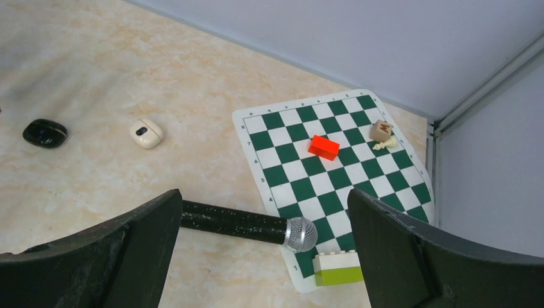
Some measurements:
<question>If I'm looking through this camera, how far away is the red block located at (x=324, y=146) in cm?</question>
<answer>The camera is 50.0 cm from the red block located at (x=324, y=146).</answer>
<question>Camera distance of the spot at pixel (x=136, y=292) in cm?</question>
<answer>Its depth is about 9.7 cm.</answer>
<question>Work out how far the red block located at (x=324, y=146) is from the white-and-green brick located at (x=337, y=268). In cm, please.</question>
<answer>~20.7 cm</answer>
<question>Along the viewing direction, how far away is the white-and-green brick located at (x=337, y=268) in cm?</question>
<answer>Roughly 39.2 cm from the viewpoint.</answer>
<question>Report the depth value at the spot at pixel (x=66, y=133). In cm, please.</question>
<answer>Roughly 44.1 cm from the viewpoint.</answer>
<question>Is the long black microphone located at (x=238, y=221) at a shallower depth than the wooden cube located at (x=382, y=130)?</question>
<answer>Yes.</answer>
